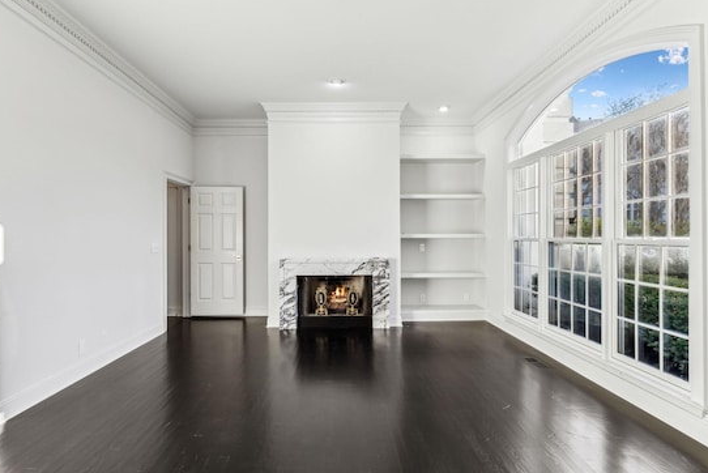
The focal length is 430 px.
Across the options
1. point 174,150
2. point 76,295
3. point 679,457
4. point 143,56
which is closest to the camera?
point 679,457

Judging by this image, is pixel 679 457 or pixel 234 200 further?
pixel 234 200

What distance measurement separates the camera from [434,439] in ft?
8.94

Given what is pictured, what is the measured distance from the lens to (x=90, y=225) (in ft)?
12.9

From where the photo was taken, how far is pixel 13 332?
9.68 ft

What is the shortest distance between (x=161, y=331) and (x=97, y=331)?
4.97 feet

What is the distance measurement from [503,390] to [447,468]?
146 centimetres

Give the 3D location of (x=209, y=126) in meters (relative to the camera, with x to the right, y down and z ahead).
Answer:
(-2.28, -1.73, 6.67)

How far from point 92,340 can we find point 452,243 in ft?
16.7

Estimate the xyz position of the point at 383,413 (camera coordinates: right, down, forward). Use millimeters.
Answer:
(210, 1290, 3125)

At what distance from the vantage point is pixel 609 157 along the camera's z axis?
12.1ft

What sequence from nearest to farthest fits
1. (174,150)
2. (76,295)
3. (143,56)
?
1. (76,295)
2. (143,56)
3. (174,150)

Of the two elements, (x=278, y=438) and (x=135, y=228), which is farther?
(x=135, y=228)

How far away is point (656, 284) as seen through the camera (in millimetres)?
3244

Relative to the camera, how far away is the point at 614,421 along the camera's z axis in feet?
9.96

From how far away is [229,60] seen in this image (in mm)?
4419

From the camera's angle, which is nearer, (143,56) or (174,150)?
(143,56)

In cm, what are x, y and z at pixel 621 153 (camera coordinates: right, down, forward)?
(218, -68, 361)

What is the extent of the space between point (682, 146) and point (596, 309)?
5.19 ft

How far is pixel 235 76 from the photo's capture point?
191 inches

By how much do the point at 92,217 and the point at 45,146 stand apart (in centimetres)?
84

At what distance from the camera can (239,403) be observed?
10.7ft

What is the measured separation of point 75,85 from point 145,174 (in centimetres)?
151
